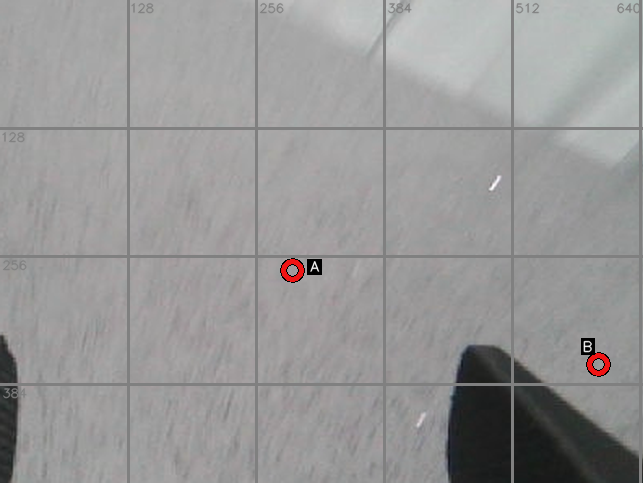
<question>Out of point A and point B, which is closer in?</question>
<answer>Looks like point A.</answer>
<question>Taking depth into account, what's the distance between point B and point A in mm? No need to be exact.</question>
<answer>My estimate is 192 mm.</answer>
